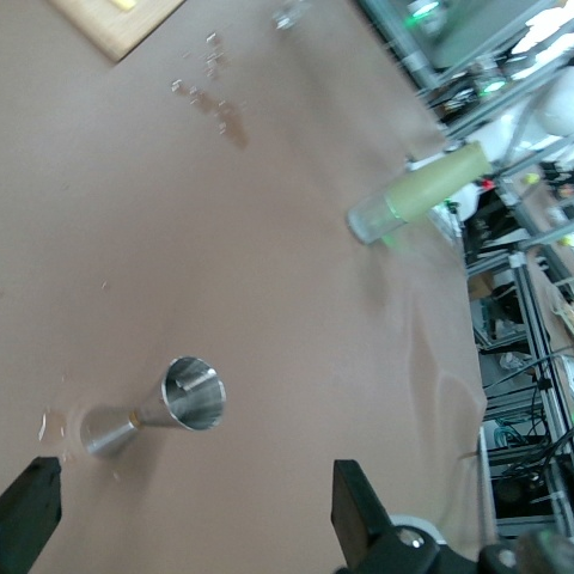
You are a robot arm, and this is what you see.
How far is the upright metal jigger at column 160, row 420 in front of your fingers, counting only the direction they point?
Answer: 5.1 in
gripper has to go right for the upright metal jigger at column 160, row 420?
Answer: no
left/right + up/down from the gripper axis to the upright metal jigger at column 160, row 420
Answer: left: 1.3 in; down: 1.2 in
